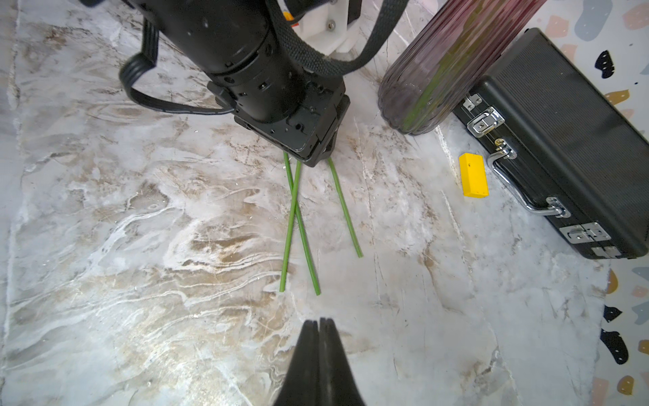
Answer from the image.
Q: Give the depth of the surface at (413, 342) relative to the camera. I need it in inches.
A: 10.4 in from the camera.
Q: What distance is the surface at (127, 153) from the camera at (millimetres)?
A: 245 mm.
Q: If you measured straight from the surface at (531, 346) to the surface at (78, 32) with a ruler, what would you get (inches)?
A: They're about 26.2 in apart.
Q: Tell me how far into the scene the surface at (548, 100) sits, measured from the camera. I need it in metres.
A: 0.326 m, roughly.
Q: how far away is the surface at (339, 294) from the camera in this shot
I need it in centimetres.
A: Maybe 25.8 cm.
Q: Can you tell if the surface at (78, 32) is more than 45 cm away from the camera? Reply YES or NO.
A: NO
